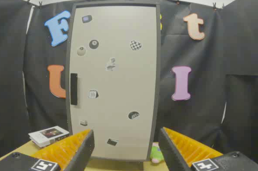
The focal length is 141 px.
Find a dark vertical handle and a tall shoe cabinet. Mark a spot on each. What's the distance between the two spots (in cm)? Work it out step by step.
Dark vertical handle: at (74, 88), depth: about 55.8 cm
Tall shoe cabinet: at (114, 83), depth: about 54.6 cm
Difference across the image: about 17.1 cm
Depth difference = 55.8 - 54.6 = 1.2 cm
Straight-line distance = sqrt(difference across the image^2 + depth difference^2) = sqrt(17.1^2 + 1.2^2) = 17.1 cm
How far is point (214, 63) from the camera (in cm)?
102.9
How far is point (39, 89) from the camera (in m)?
1.144
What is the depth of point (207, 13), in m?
1.047
